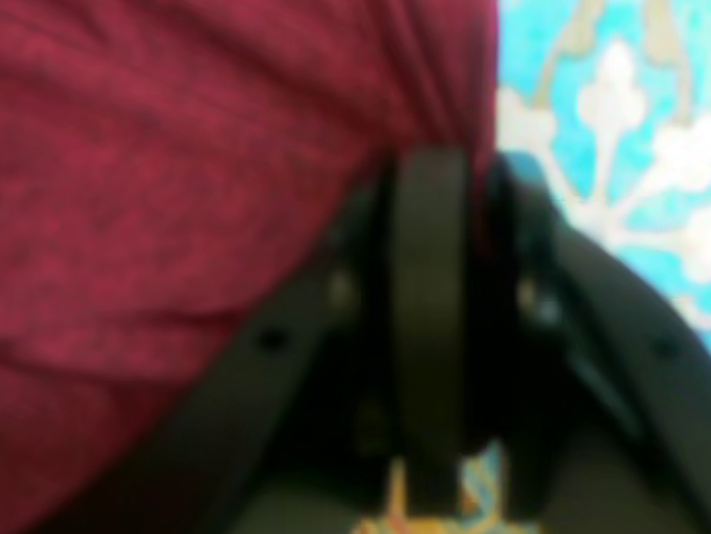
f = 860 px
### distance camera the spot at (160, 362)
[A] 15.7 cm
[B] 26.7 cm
A

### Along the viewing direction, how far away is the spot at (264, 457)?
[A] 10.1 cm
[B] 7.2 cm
B

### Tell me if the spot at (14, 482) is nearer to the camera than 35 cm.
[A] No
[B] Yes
B

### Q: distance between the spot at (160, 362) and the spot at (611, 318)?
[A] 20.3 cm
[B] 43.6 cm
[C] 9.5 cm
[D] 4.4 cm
C

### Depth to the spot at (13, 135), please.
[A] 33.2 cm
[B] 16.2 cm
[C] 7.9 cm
B

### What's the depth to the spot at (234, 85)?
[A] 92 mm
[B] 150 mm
B

